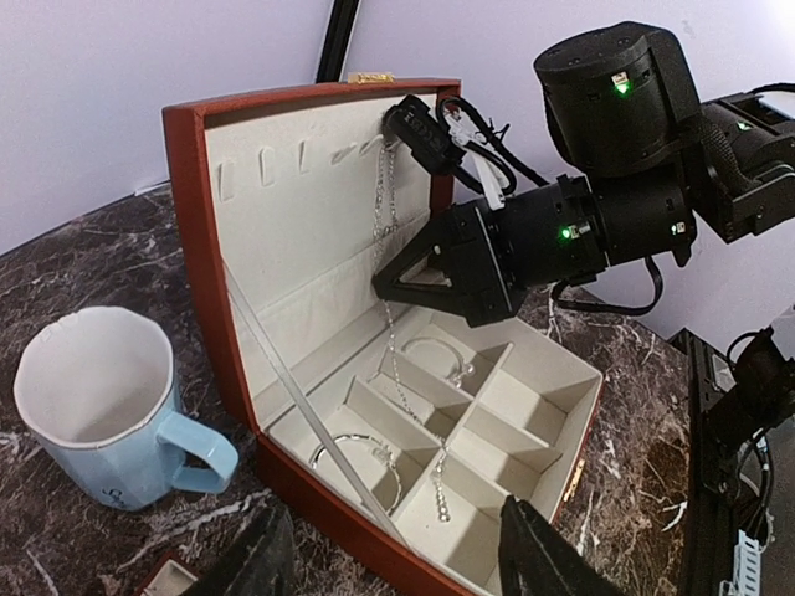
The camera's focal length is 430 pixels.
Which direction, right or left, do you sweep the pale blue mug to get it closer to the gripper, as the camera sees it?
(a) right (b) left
(a)
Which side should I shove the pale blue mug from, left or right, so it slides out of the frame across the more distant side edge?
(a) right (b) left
(b)
